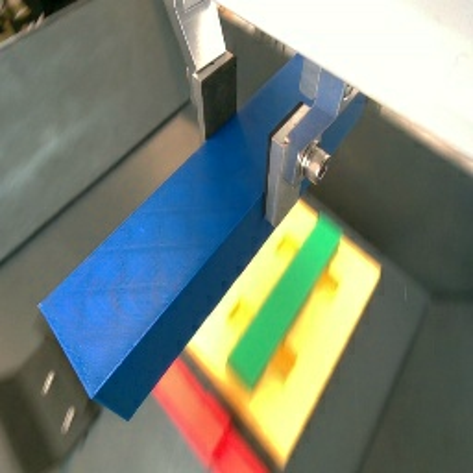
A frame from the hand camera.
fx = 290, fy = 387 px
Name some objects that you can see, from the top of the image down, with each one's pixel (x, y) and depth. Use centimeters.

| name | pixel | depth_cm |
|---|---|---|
| green bar | [250, 357] | 32.5 |
| yellow block | [294, 381] | 33.9 |
| red block | [200, 418] | 30.9 |

